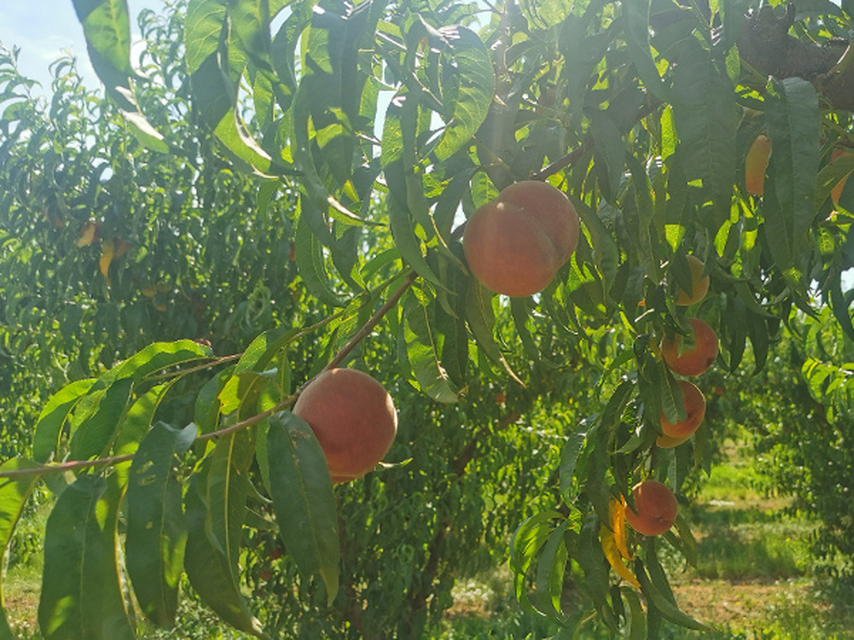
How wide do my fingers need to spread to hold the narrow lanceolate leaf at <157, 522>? Around 3.3 centimeters, I'd say.
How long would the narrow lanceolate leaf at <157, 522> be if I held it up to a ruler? Maybe 11.7 centimeters.
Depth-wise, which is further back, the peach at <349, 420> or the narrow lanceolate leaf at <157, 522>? The peach is farther.
